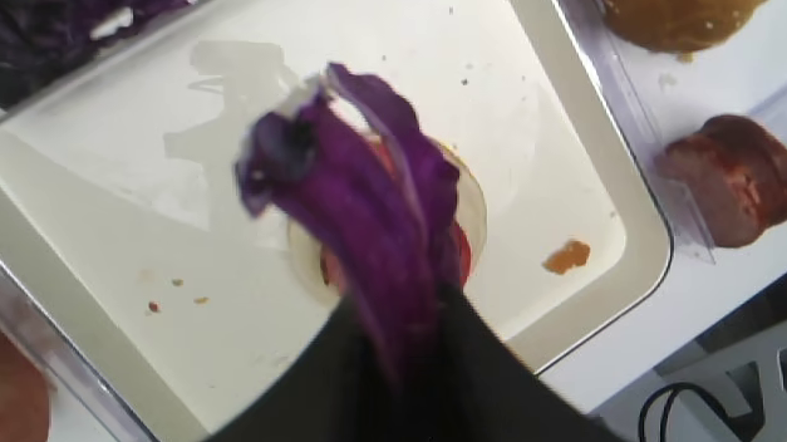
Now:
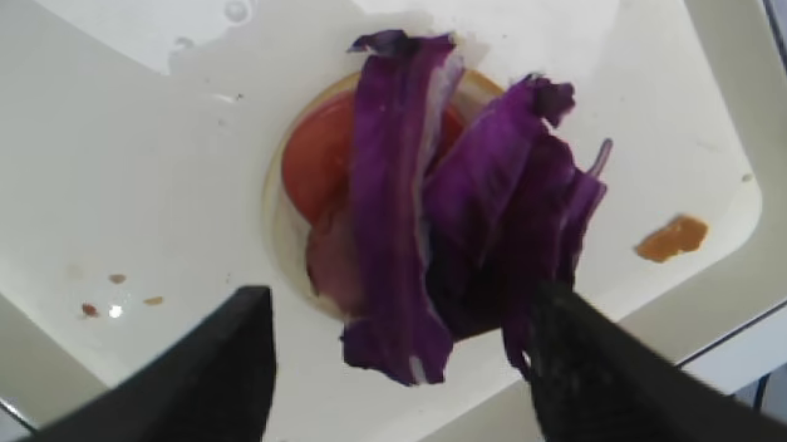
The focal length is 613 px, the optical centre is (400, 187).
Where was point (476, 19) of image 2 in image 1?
[430, 104]
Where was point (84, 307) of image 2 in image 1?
[150, 305]
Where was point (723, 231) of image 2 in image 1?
[601, 252]
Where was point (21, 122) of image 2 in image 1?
[128, 165]
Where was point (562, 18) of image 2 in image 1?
[484, 104]
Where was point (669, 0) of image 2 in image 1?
[549, 95]
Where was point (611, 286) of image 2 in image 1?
[529, 294]
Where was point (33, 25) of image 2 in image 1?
[147, 102]
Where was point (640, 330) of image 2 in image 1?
[551, 326]
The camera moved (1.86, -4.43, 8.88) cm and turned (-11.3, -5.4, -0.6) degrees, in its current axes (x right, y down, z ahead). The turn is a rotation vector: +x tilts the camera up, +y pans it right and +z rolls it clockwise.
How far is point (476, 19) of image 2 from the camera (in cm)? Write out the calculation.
Same point in image 1: (430, 104)
Lens distortion: small
Without the rotation = (430, 104) rotated by (11.3, 5.4, 0.6) degrees = (493, -25)
Disparity in y = -25 - 19 = -44 px
Pixels from centre = -25 - 187 = -212 px
Depth = (focal length × move down - pixels from centre × move ahead) / disparity = (613 × (-4.43) - (-212) × 8.88) / (-44) = (-2715.59 - (-1882.56)) / (-44) = -833.03 / (-44) = 18.9 cm
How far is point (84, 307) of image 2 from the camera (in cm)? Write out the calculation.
Same point in image 1: (150, 305)
Lens distortion: small
Without the rotation = (150, 305) rotated by (11.3, 5.4, 0.6) degrees = (218, 179)
Disparity in x = 218 - 84 = 134 px
Pixels from centre = 218 - 400 = -182 px
Depth = (focal length × move right - pixels from centre × move ahead) / disparity = (613 × 1.86 - (-182) × 8.88) / 134 = (1140.18 - (-1616.16)) / 134 = 2756.34 / 134 = 20.6 cm
